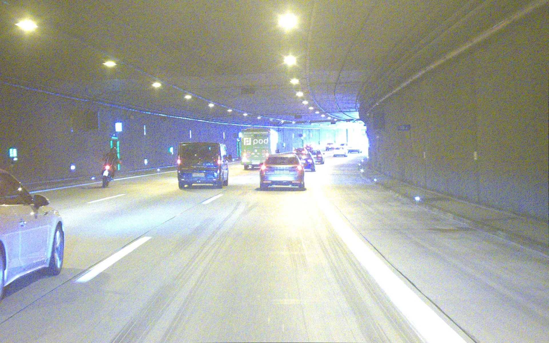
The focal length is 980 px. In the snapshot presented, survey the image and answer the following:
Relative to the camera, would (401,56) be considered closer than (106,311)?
No

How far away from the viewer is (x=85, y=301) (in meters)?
10.0

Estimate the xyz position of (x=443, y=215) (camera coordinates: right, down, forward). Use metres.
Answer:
(4.24, 1.16, 24.27)

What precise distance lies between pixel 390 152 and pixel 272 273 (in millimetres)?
43781

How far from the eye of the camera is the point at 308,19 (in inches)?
1032

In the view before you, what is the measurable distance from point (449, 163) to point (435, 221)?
30.1 feet

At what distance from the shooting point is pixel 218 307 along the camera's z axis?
9642mm

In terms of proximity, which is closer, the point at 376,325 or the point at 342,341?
the point at 342,341

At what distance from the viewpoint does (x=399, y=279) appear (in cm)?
1188

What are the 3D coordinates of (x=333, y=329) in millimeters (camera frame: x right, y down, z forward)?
(522, 1378, 8419)

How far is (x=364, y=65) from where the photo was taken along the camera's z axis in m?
42.8

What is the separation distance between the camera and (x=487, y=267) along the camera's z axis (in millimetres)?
13347

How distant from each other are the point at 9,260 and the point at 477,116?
17997mm

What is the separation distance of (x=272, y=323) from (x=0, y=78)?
30.3 m

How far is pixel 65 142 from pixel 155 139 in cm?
2336

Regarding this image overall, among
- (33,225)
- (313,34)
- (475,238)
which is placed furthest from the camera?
(313,34)

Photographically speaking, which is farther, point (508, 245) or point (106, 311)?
point (508, 245)

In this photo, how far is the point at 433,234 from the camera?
18.6m

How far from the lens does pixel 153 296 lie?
10.4 m

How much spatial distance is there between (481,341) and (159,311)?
3.18 meters

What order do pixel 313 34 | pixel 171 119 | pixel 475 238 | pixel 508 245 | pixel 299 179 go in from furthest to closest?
1. pixel 171 119
2. pixel 299 179
3. pixel 313 34
4. pixel 475 238
5. pixel 508 245

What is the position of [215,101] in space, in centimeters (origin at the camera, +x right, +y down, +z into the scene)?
(-399, -467, 6861)

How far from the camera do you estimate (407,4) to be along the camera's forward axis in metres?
24.7
